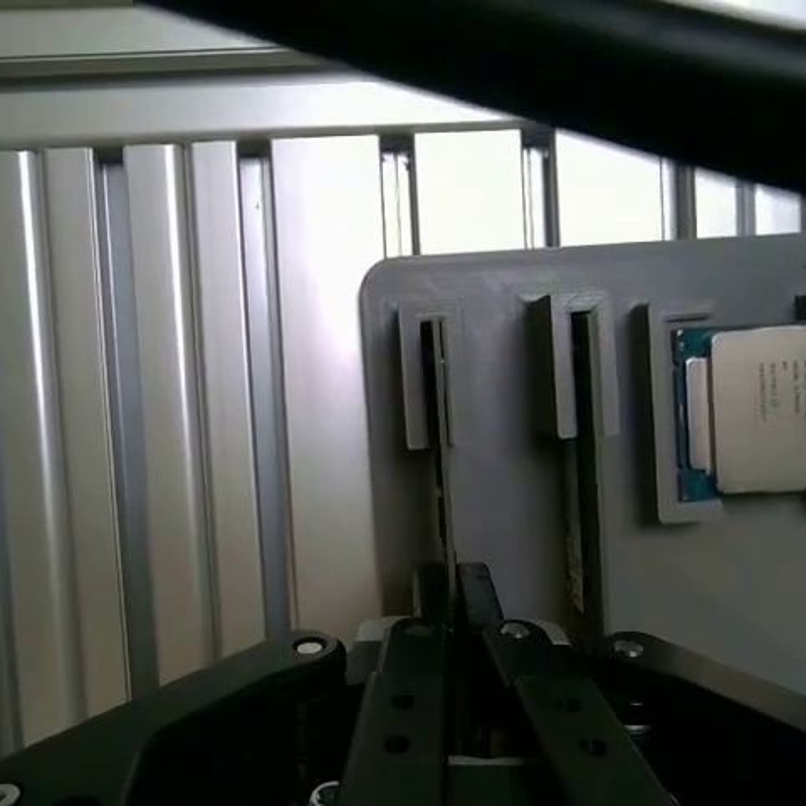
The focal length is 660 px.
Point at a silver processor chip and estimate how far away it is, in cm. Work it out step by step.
Location: (783, 420)
Endpoints: (780, 328), (786, 491)
Apparent span = sqrt((786 - 780)^2 + (491 - 328)^2) = 163 px
Real span ≈ 4.2 cm
Depth = focal length * real span / apparent span = 660 * 4.2 / 163 = 17.0 cm
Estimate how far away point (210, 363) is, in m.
0.184
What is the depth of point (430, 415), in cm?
16.6
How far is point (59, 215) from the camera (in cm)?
18.1
